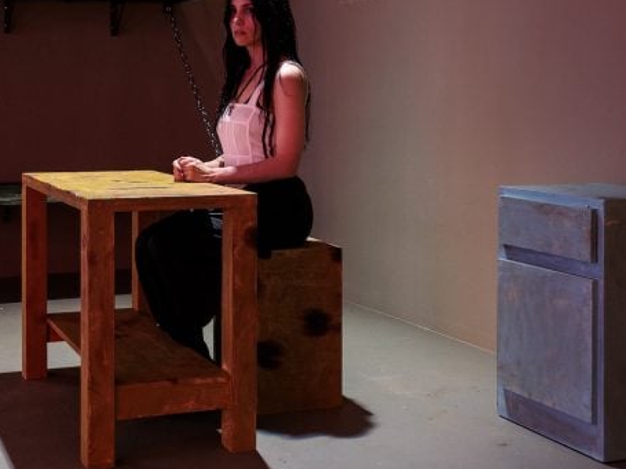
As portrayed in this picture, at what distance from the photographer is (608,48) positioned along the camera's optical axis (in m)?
3.60

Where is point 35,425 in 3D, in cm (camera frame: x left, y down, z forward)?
(91, 63, 309)

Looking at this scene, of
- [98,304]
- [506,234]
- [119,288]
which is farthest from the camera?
[119,288]

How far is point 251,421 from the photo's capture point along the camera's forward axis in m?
2.97

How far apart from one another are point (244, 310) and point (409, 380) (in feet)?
3.65

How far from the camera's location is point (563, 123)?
383 centimetres

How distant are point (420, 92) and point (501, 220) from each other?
1470 mm

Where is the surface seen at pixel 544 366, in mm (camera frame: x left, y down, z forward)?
(-709, 406, 3179)

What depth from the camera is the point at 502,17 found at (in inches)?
162

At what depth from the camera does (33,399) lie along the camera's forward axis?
3.36 metres

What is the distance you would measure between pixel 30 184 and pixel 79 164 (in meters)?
2.40

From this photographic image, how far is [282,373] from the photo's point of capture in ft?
11.0

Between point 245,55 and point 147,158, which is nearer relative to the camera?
point 245,55

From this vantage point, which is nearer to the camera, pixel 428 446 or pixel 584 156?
pixel 428 446

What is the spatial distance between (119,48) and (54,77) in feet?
1.49

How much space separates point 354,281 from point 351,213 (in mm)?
362

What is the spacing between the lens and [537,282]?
10.4 feet

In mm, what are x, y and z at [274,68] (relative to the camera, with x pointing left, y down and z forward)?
(134, -578, 3309)

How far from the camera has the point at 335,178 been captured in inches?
212

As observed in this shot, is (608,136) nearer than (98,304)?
No

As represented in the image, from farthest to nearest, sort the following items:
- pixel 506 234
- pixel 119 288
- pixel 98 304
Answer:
1. pixel 119 288
2. pixel 506 234
3. pixel 98 304

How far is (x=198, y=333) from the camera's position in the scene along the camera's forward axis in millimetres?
3373

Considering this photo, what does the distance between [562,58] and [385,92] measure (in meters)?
1.21
